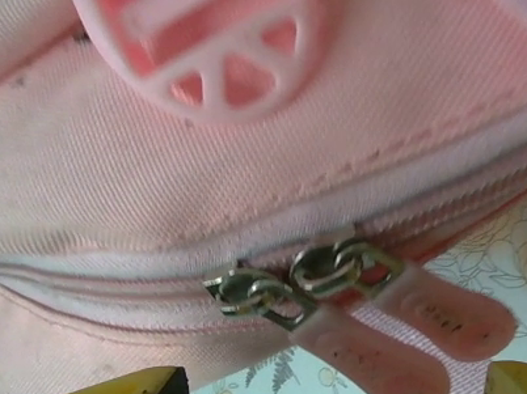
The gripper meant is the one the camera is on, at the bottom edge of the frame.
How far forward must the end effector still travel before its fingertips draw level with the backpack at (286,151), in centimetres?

The backpack at (286,151): 1.6 centimetres.

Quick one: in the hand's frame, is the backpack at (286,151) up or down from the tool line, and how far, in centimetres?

Go 4.0 centimetres up.

